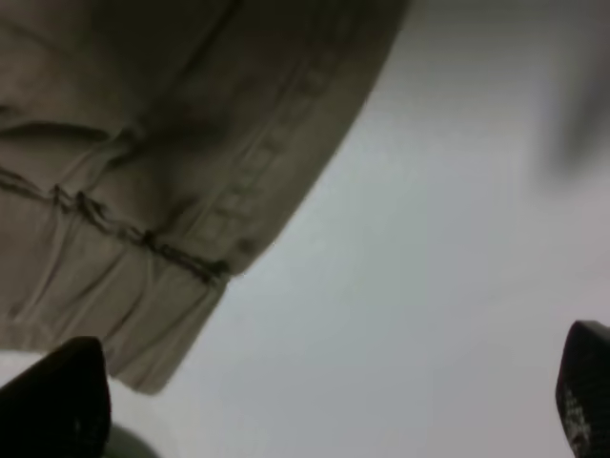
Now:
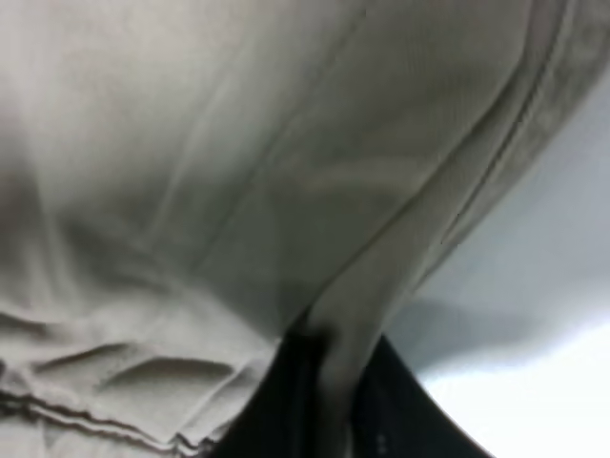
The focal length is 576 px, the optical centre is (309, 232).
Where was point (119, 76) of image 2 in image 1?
out of view
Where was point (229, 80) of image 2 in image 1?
out of view
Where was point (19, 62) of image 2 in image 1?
out of view
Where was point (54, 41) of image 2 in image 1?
out of view
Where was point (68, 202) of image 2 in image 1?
out of view
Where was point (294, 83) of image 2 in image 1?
out of view
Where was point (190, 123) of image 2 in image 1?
out of view
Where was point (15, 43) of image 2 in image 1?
out of view
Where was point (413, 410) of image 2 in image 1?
on the gripper
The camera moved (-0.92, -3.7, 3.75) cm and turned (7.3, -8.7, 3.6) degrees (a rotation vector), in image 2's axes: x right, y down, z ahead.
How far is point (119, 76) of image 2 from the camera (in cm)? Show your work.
Same point in image 1: out of view, so can't triangulate
Depth by eye ~ 9.8 cm
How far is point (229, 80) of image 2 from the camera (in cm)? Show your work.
Same point in image 1: out of view, so can't triangulate
Depth by eye ~ 9.7 cm
